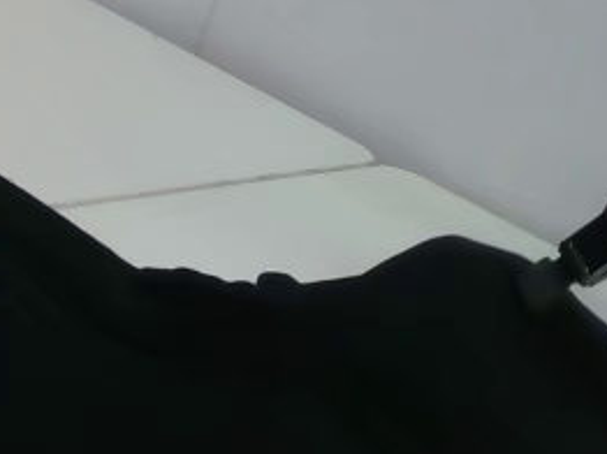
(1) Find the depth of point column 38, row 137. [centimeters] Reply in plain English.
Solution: 69.1 cm.
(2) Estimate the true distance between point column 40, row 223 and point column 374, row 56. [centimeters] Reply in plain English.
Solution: It comes to 39.7 cm.
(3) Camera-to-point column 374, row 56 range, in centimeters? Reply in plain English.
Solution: It's about 92.4 cm away.
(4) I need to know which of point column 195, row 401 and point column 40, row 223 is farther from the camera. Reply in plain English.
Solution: Probably point column 40, row 223.
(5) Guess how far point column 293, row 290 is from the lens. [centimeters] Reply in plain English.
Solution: The camera is 59.5 cm from point column 293, row 290.
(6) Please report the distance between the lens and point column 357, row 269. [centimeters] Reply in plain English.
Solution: It's 70.3 cm away.
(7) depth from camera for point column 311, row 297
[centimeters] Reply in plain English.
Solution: Roughly 58.3 cm.
